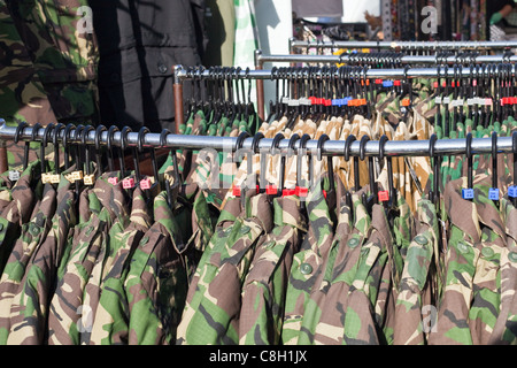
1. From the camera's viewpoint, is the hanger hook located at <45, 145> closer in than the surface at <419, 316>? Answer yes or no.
No.
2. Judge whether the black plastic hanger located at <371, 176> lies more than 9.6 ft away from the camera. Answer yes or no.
No.
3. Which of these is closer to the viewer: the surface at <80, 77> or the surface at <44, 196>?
The surface at <44, 196>.
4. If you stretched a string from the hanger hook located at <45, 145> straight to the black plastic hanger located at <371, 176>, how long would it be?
2.1 ft.
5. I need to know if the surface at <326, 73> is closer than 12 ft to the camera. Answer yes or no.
Yes.
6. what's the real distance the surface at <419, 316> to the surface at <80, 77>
4.9 ft.
